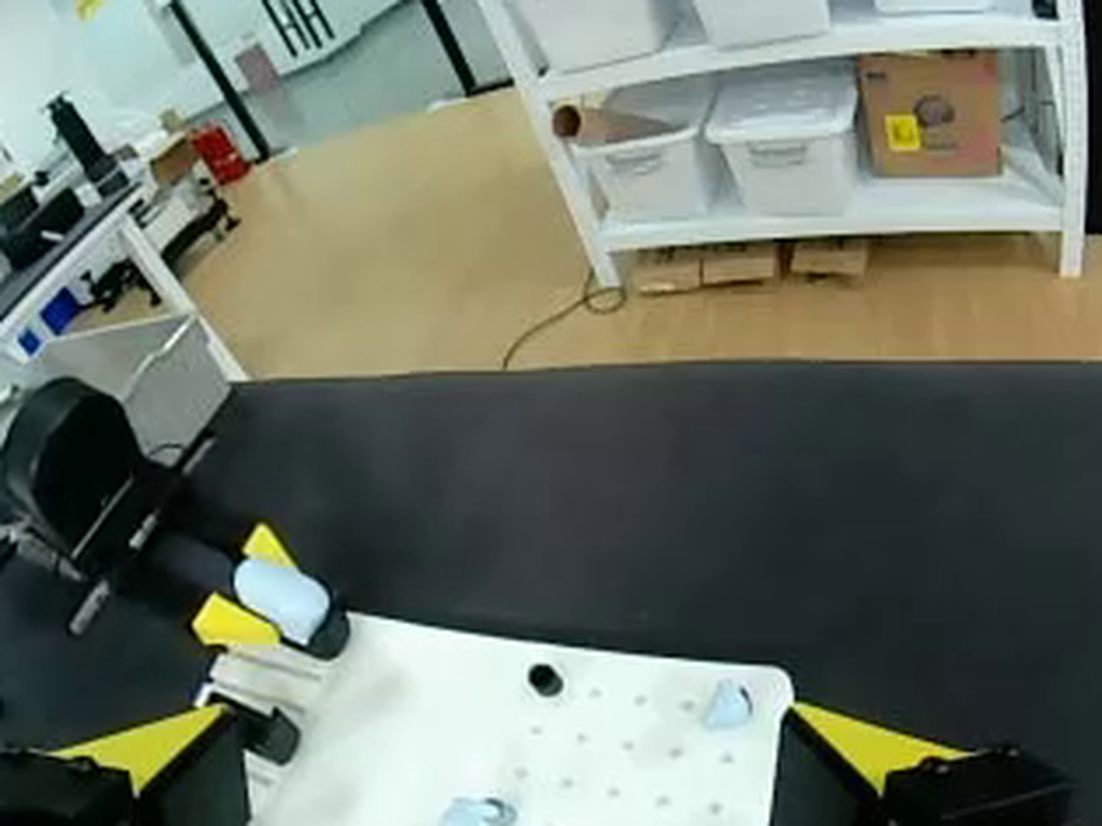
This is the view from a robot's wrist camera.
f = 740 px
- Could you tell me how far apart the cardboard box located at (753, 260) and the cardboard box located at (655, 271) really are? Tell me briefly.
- It's about 10.1 inches.
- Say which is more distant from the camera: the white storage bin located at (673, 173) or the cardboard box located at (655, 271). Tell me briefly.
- I think the cardboard box.
